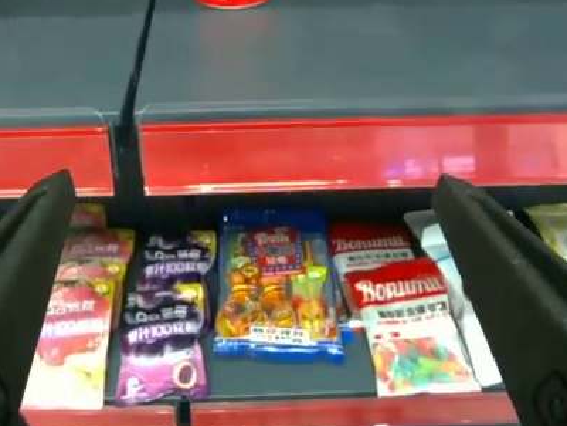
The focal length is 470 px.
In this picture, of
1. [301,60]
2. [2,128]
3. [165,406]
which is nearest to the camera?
[2,128]

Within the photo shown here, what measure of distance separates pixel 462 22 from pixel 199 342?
44.2cm

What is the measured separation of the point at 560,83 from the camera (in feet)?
0.965

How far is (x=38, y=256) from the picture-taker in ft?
0.307

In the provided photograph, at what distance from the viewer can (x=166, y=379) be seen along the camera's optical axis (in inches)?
21.25

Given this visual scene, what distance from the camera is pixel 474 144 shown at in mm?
274

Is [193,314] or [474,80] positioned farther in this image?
[193,314]

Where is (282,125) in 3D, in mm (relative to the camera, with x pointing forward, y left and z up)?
(258, 1, 48)

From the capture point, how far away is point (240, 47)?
310 mm

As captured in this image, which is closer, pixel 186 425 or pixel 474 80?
pixel 474 80

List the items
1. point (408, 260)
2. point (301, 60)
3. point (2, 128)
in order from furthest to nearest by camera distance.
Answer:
point (408, 260), point (301, 60), point (2, 128)

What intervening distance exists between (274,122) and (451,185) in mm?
142

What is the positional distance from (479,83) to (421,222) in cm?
45.3

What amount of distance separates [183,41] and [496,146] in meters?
0.207

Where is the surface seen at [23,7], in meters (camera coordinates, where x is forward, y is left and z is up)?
(0.353, 0.214, 0.169)

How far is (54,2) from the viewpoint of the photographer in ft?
1.182

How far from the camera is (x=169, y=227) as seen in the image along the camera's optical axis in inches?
27.94

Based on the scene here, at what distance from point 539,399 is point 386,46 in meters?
0.270

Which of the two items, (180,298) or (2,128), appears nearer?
(2,128)

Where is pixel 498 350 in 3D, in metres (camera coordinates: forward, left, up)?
(0.108, -0.046, -0.030)

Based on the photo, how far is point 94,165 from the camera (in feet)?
0.831

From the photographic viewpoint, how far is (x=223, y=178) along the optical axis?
0.263 metres

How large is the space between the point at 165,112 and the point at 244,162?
5.2 cm
